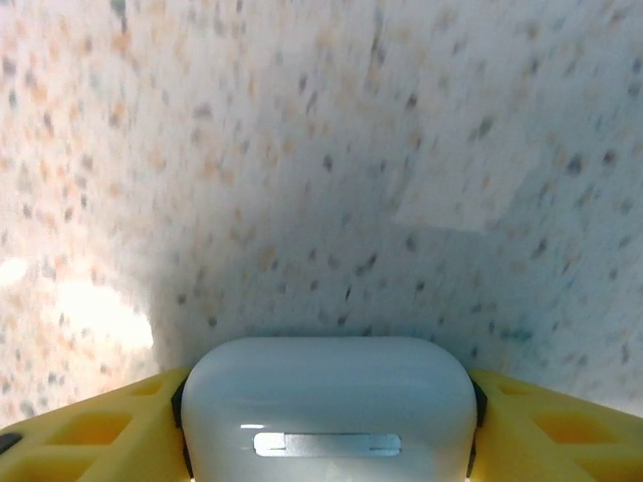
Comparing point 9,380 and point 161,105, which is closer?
point 161,105

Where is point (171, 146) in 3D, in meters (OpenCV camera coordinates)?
(-0.030, -0.019, 0.077)

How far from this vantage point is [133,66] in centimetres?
7.3

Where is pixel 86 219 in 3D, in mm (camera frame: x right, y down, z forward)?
(-50, -5, 82)

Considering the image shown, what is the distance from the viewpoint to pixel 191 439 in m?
0.076

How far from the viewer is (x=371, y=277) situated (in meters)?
0.085

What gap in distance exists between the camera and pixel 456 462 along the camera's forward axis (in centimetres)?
7.6

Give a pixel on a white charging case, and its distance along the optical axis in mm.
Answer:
[329, 403], 72 mm

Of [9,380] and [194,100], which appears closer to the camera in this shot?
[194,100]

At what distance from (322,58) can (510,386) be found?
0.074 metres

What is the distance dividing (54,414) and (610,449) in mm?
90

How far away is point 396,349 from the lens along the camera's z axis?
78 mm

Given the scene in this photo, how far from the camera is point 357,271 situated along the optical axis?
8.5cm

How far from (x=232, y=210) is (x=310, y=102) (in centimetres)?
2.6

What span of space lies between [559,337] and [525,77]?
0.187 feet

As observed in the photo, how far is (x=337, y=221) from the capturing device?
3.20 inches

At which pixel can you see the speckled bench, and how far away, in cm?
(333, 151), 7.7 cm

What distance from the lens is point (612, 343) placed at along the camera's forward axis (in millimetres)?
89
